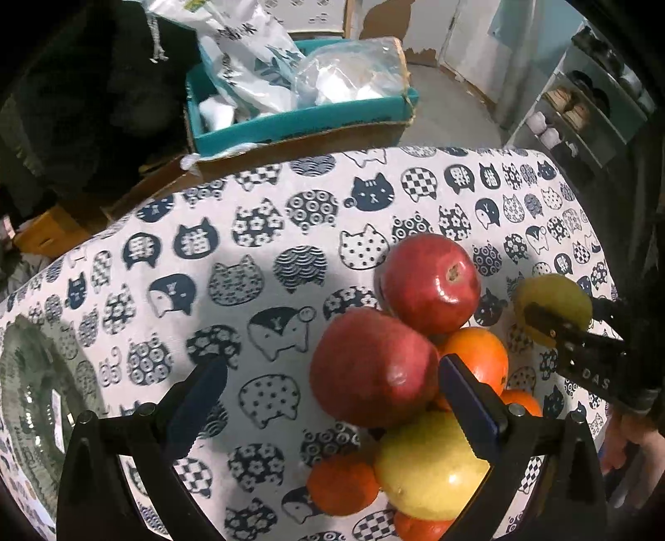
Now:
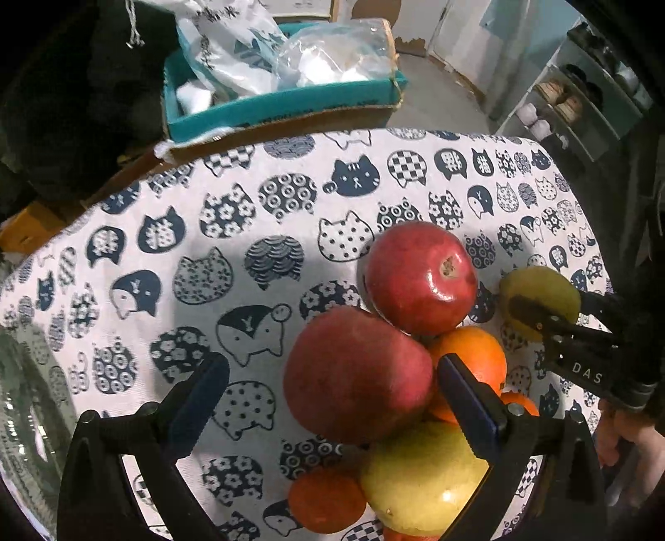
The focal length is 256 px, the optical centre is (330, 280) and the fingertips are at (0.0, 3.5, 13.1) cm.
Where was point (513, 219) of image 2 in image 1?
[519, 229]
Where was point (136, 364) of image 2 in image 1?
[171, 358]
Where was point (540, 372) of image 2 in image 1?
[544, 373]
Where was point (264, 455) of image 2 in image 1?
[286, 443]
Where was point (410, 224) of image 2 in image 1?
[421, 236]
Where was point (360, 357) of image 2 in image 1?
[375, 355]
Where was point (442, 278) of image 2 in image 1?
[448, 283]
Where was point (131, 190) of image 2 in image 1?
[166, 201]
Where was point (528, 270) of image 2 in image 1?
[535, 277]
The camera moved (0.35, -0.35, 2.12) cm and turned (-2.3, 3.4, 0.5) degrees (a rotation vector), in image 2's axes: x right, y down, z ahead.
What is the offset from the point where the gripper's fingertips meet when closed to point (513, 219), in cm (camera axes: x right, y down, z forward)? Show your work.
Match in image 1: (519, 229)
Lens distortion: too large to triangulate
Depth by eye ≈ 22.3 cm
Right of the camera ≈ 20.2 cm
Down from the camera ≈ -6.8 cm
From the fingertips = (right, down, depth) − fingertips = (20.2, -6.8, 22.3) − (0.0, 3.5, 13.1) = (20.2, -10.3, 9.2) cm
Between the fingers? no
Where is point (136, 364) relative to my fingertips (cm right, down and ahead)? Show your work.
Match in image 1: (171, 358)
Lens distortion: too large to triangulate
Depth by eye ≈ 11.5 cm
Right of the camera ≈ -11.8 cm
Down from the camera ≈ 5.0 cm
From the fingertips = (right, down, depth) − fingertips = (-11.8, 5.0, 11.5) − (0.0, 3.5, 13.1) = (-11.8, 1.5, -1.6) cm
Between the fingers? no
